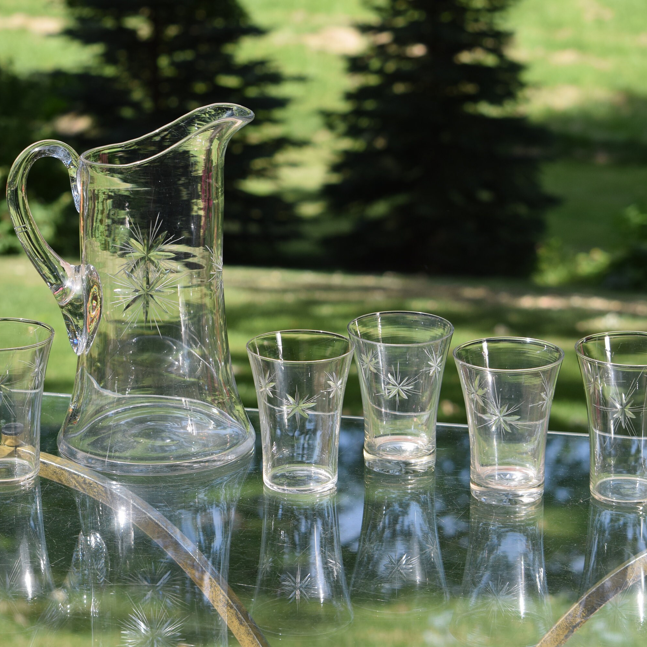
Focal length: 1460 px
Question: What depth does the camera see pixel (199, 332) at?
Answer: 93.6 centimetres from the camera.

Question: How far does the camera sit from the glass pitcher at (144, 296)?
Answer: Depth: 91.7 centimetres.

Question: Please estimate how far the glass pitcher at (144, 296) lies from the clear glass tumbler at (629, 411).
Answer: Somewhere around 30.7 centimetres.

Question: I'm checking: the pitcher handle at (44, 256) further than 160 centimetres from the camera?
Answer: No

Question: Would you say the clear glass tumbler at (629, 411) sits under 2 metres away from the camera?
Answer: Yes

